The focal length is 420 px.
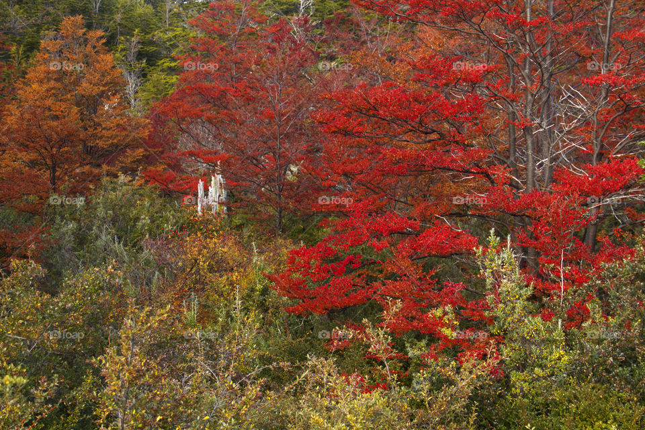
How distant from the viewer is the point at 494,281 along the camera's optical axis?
4.62 meters

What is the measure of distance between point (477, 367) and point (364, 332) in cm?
218

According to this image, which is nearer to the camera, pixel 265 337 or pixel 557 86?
pixel 265 337

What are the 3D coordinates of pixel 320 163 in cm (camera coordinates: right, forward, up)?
(-6, 1036, 126)

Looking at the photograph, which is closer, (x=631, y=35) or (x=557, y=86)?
(x=631, y=35)

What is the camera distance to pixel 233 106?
48.9ft

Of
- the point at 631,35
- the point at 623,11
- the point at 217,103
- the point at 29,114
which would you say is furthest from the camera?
the point at 217,103

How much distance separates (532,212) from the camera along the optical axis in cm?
527

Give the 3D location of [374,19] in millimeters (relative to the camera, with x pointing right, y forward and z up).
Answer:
(2265, 18422, 8518)

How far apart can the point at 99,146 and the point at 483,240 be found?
1184 centimetres

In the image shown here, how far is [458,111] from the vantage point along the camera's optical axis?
5895 mm

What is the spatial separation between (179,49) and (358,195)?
2351 cm

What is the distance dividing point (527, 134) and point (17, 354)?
7166mm

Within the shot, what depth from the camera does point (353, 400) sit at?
362 centimetres

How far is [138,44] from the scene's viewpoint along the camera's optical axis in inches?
1104

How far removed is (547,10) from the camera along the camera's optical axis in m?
6.95

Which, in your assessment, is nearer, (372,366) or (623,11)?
(372,366)

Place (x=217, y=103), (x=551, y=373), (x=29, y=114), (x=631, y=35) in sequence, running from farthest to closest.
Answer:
(x=217, y=103)
(x=29, y=114)
(x=631, y=35)
(x=551, y=373)

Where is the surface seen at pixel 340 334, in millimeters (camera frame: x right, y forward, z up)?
(234, 5367, -1511)

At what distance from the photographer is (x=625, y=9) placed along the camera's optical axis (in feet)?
23.9

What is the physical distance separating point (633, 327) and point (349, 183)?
223 inches

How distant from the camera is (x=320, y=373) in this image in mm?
4547

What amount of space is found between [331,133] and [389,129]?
3.71 ft
